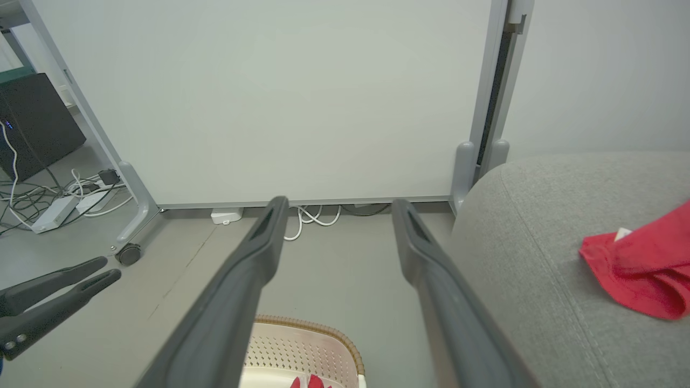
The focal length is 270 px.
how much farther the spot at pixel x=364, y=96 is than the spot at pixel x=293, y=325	19.2 centimetres
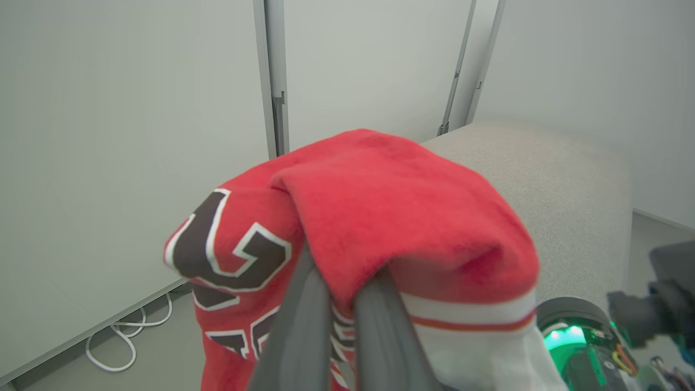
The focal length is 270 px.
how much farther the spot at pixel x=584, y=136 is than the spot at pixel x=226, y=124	46.9 centimetres
